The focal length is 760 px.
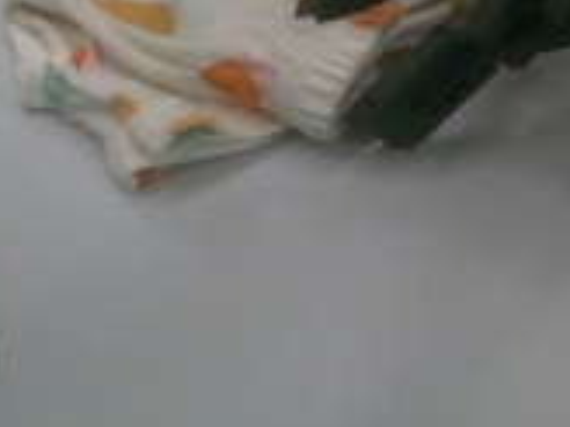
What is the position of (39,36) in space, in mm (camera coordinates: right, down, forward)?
(-87, -63, 264)

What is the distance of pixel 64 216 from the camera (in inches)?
8.26

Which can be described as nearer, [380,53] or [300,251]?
[300,251]

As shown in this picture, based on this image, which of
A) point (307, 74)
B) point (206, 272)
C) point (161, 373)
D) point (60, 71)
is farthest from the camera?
point (60, 71)

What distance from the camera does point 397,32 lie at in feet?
0.740

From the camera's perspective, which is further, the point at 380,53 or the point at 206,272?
the point at 380,53

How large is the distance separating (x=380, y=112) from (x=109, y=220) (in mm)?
82

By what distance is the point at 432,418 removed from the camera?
0.165 m

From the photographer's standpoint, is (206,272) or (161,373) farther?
(206,272)

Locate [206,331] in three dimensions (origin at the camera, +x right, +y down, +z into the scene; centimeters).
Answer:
(-1.9, 2.8, 18.2)

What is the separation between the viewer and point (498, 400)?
0.551 ft

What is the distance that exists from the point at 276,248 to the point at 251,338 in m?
0.030

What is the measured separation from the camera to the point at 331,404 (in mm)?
167

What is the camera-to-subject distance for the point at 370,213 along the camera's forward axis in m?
0.210

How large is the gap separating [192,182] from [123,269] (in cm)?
3.7

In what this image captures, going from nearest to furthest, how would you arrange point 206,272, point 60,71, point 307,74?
point 206,272 < point 307,74 < point 60,71

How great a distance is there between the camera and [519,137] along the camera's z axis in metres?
0.233

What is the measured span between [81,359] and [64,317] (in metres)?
0.014

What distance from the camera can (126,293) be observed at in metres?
0.190

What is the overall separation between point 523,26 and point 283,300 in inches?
3.70

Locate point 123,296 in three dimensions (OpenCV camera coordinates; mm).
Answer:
(-41, 21, 189)

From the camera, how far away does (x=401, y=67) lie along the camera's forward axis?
0.703 feet
